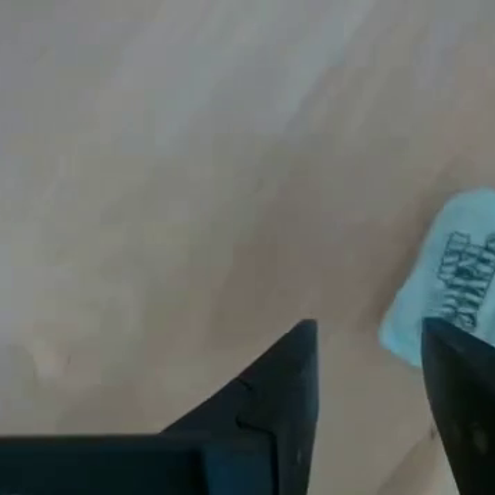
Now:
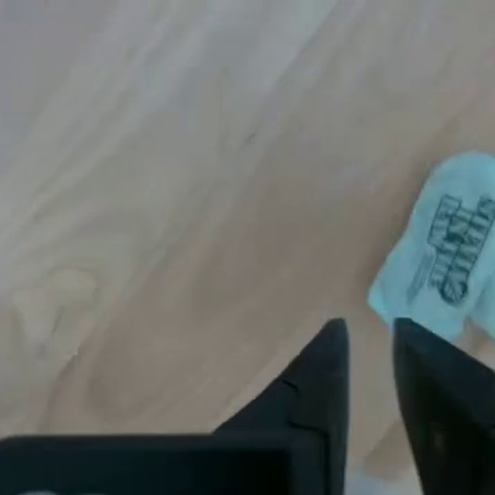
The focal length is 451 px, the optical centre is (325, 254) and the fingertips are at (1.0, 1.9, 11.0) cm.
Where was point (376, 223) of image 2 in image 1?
[385, 261]
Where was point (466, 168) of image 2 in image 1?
[474, 204]
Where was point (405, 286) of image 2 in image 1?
[415, 321]
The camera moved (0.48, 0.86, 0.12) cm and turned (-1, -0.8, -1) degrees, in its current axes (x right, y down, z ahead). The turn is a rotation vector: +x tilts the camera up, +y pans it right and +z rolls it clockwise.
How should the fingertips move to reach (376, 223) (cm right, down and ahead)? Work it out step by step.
In image 1: (385, 261)
Lens distortion: small
With the camera's turn undone = (385, 261) rotated by (1, 0.8, 1) degrees = (391, 254)
Disparity in y = 254 - 223 = 31 px
Pixels from centre = 254 - 254 = 0 px
Depth = (focal length * move down - pixels from centre * move ahead) / disparity = (451 * 0.86 - 0 * 0.12) / 31 = (387.86 - 0) / 31 = 387.86 / 31 = 12.5 cm
Right of the camera = (x - centre x) * depth / focal length = (376 - 325) * 12.5 / 451 = 1.4 cm
Down from the camera = (y - centre y) * depth / focal length = (223 - 254) * 12.5 / 451 = -0.9 cm
Offset = (right, down, depth) - fingertips = (1.4, -0.9, 12.5) - (1.0, 1.9, 11.0) = (0.4, -2.8, 1.5) cm
Between the fingers? no
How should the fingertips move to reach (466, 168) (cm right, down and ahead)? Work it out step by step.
In image 1: (474, 204)
Lens distortion: small
With the camera's turn undone = (474, 204) rotated by (1, 0.8, 1) degrees = (482, 198)
Disparity in y = 198 - 168 = 30 px
Pixels from centre = 198 - 254 = -56 px
Depth = (focal length * move down - pixels from centre * move ahead) / disparity = (451 * 0.86 - (-56) * 0.12) / 30 = (387.86 - (-6.72)) / 30 = 394.58 / 30 = 13.2 cm
Right of the camera = (x - centre x) * depth / focal length = (466 - 325) * 13.2 / 451 = 4.1 cm
Down from the camera = (y - centre y) * depth / focal length = (168 - 254) * 13.2 / 451 = -2.5 cm
Offset = (right, down, depth) - fingertips = (4.1, -2.5, 13.2) - (1.0, 1.9, 11.0) = (3.1, -4.4, 2.2) cm
Between the fingers? no
